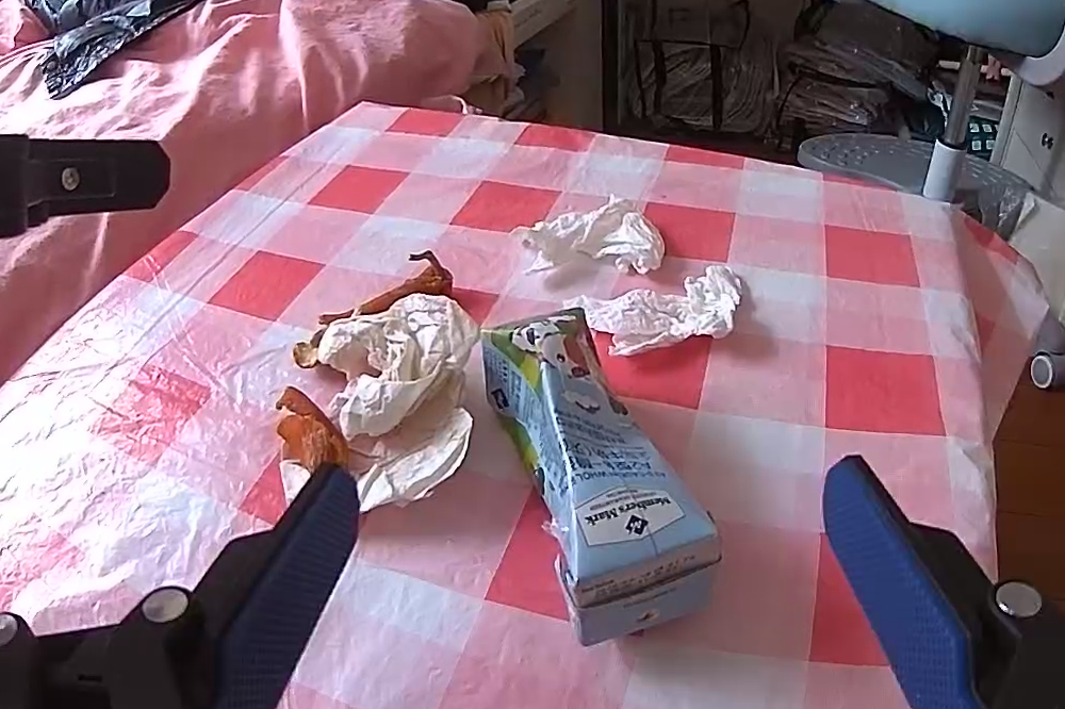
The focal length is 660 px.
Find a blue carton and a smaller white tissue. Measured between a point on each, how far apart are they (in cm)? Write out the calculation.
Blue carton: at (640, 549), depth ≈ 16.6 cm
Smaller white tissue: at (617, 232), depth ≈ 36.7 cm
Gap across the image ≈ 10.4 cm
Depth gap = 36.7 − 16.6 = 20.1 cm
Distance = √(gap across the image² + depth gap²) = √(10.4² + 20.1²) = 22.6 cm
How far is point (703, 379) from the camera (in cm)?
29.0
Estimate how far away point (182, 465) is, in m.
0.24
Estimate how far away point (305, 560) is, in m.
0.09
